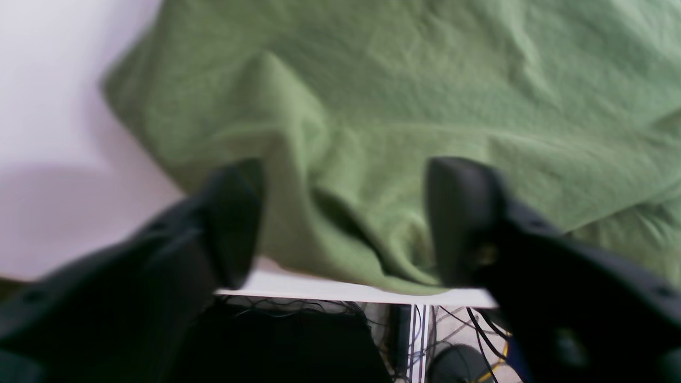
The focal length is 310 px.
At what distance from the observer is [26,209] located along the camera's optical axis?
0.193m

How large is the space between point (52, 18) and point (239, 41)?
0.127m

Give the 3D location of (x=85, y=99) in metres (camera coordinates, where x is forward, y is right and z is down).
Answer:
(0.201, -0.162, -0.059)

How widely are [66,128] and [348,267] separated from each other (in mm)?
198

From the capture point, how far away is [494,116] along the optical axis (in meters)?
0.194

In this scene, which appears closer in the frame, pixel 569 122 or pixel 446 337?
pixel 569 122

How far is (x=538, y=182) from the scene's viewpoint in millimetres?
190

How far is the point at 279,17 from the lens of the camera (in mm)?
202

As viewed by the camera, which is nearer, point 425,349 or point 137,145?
point 137,145

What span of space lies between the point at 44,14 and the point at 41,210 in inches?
4.97

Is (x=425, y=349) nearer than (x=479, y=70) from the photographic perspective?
No

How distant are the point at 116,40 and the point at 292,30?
0.376 feet

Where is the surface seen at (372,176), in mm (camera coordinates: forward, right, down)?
(180, 19, -9)

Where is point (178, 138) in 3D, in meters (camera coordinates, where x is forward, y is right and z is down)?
(0.167, -0.086, -0.028)

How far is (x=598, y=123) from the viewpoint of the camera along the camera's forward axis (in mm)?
203

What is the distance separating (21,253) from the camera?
19.1 centimetres

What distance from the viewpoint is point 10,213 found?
0.630 ft

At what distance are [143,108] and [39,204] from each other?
0.097 meters

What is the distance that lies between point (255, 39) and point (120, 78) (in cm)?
8.7

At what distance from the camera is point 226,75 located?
0.174m

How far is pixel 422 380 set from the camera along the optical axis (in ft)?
3.376
